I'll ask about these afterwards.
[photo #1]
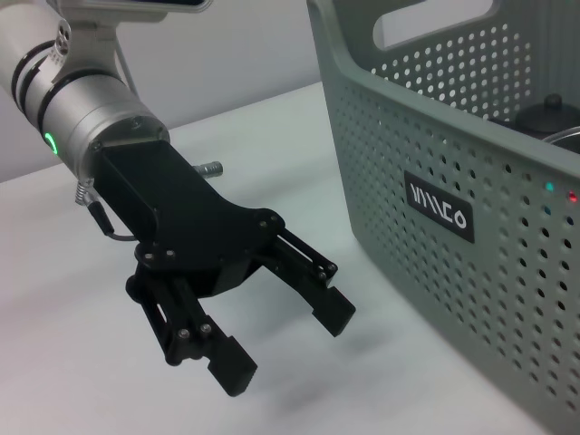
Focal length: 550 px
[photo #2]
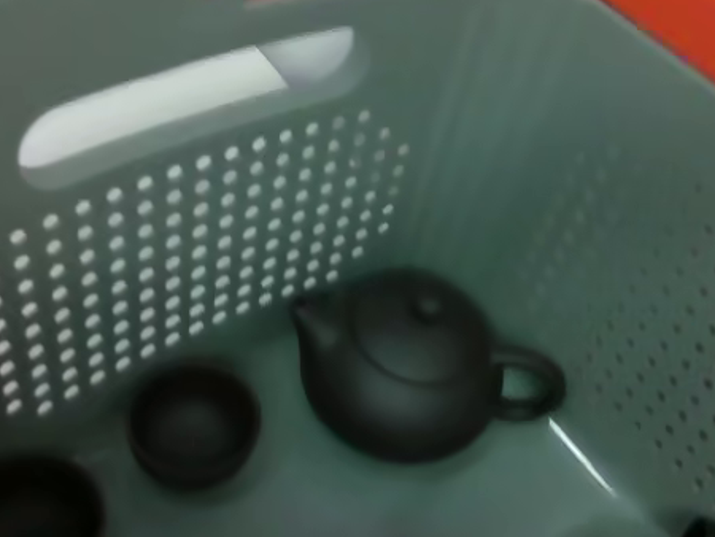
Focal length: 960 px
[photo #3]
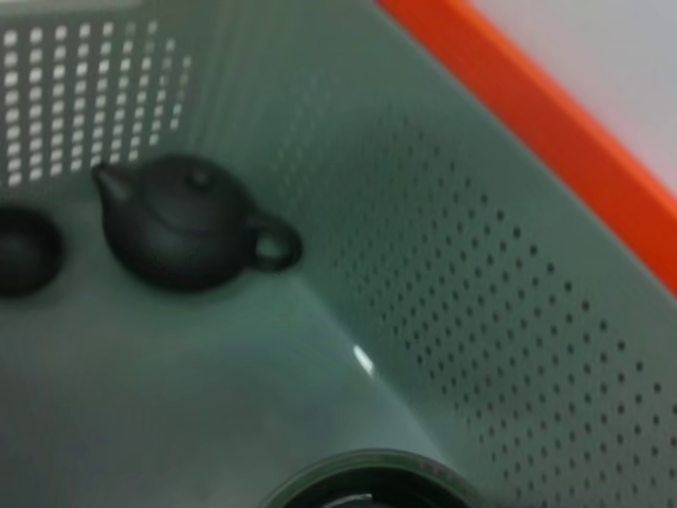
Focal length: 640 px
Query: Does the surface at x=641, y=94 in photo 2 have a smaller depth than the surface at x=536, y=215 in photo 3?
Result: No
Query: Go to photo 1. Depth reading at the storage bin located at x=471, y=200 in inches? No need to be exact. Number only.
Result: 10
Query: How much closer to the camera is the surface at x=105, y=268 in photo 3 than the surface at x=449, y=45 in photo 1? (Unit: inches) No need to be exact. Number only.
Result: 4
